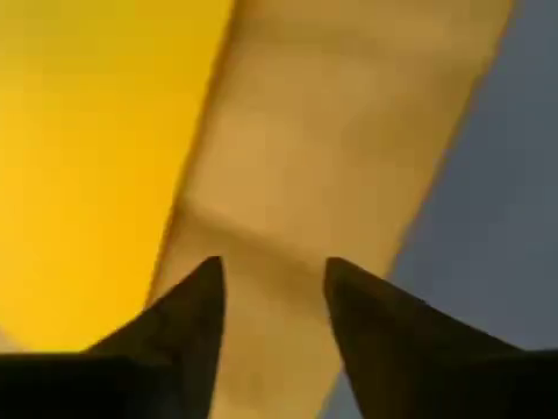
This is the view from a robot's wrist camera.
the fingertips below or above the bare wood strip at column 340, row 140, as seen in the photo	below
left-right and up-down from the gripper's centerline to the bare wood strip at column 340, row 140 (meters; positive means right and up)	(+0.024, +0.031)
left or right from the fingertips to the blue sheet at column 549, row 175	right
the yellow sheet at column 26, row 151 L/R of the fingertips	left
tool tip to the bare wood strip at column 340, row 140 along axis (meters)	0.045
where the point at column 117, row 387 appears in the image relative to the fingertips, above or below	below
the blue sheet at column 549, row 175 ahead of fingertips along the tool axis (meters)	0.019
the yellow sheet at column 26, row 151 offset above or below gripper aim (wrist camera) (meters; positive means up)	+0.013
